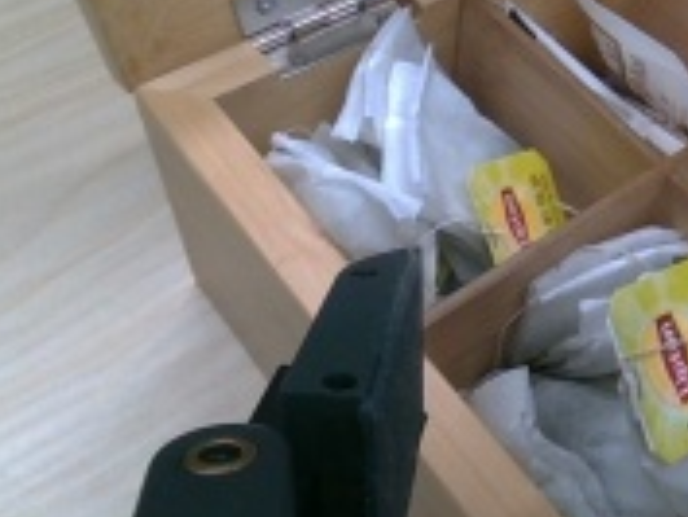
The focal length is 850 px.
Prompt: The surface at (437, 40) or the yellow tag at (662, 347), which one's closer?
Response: the yellow tag at (662, 347)

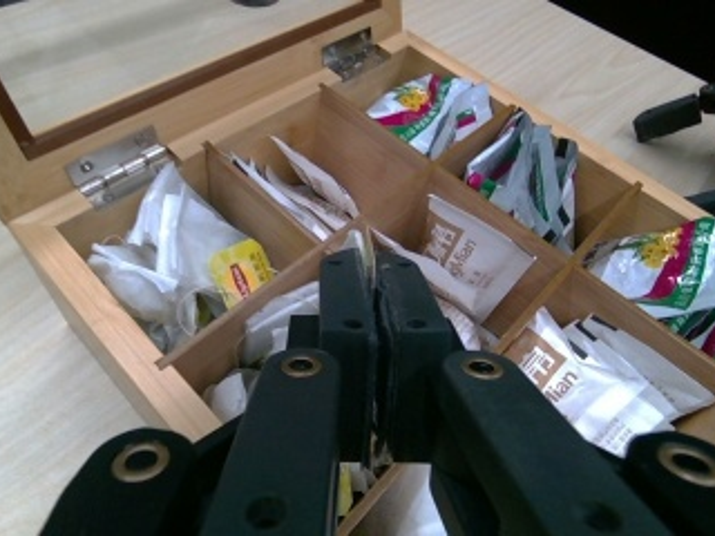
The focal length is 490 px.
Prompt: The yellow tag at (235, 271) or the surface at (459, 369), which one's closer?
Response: the surface at (459, 369)

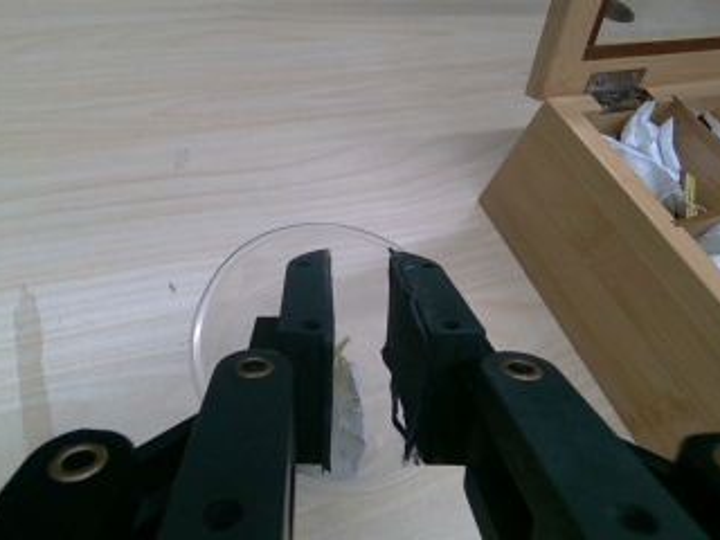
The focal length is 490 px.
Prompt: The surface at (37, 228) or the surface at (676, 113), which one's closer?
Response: the surface at (37, 228)

